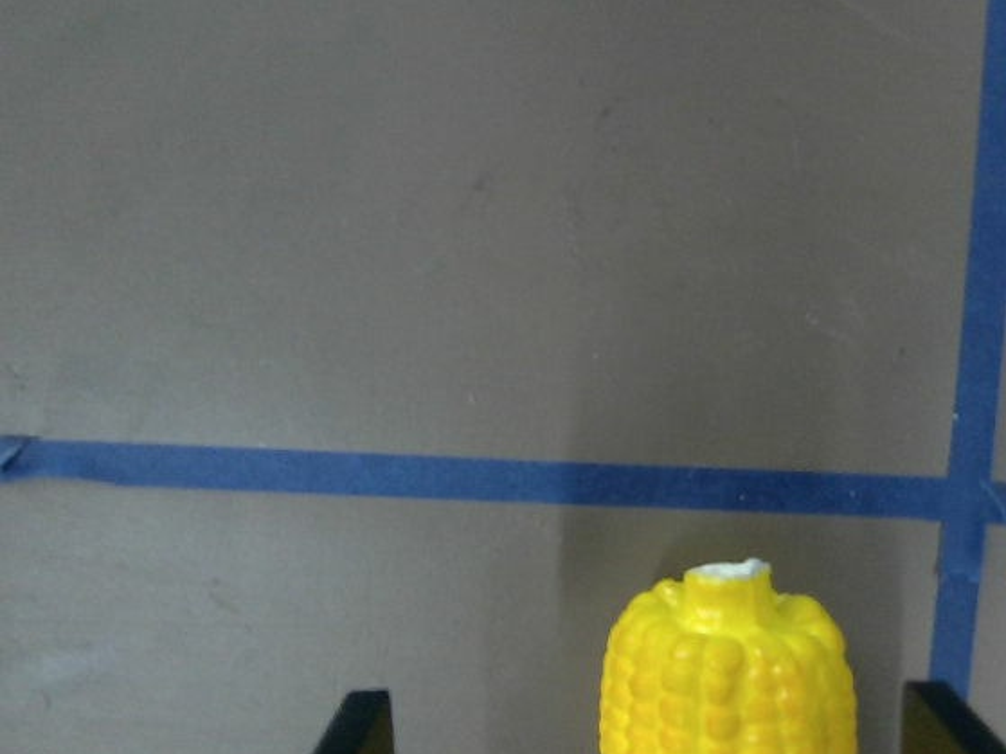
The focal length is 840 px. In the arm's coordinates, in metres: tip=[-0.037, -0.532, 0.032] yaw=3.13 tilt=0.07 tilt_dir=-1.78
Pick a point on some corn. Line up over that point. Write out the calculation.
Corn: pixel (726, 690)
Spot straight below the gripper: (641, 704)
Offset right in the image ≈ 0.014 m
Offset up in the image ≈ 0.006 m
Image right, in the arm's axes = (cos(yaw), sin(yaw)) = (cos(3.13), sin(3.13)) = (-1.000, 0.012)
Image up, in the arm's axes = (-sin(yaw), cos(yaw)) = (-0.012, -1.000)
Move = offset right * image right + offset up * image up = 0.014 * (-1.000, 0.012) + 0.006 * (-0.012, -1.000) = (-0.014, -0.006) m
Target = tip + move = (-0.037, -0.532) + (-0.014, -0.006) = (-0.051, -0.538) m
Distance to move = sqrt((-0.014)^2 + (-0.006)^2) = 0.015 m
Already lined up (within 0.02 m)? 0.015 < 0.02, so yes
